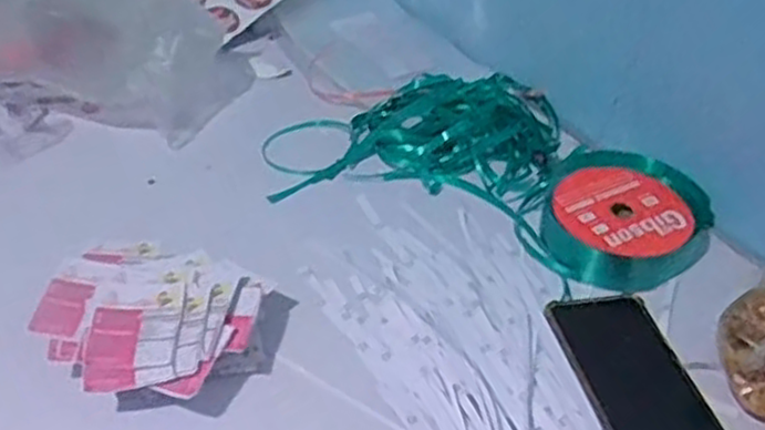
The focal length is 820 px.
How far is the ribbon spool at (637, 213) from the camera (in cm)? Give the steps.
Edges: (539, 224), (713, 224)
Actual size ≈ 14.6 cm
Size in the image = 713 - 539 = 174 px
Depth = focal length × actual size / size in the image = 820 × 14.6 / 174 = 68.8 cm
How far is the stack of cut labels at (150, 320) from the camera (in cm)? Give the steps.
Edges: (27, 328), (259, 344)
Actual size ≈ 16.8 cm
Size in the image = √((259 - 27)² + (344 - 328)²) = 233 px
Depth = focal length × actual size / size in the image = 820 × 16.8 / 233 = 59.1 cm
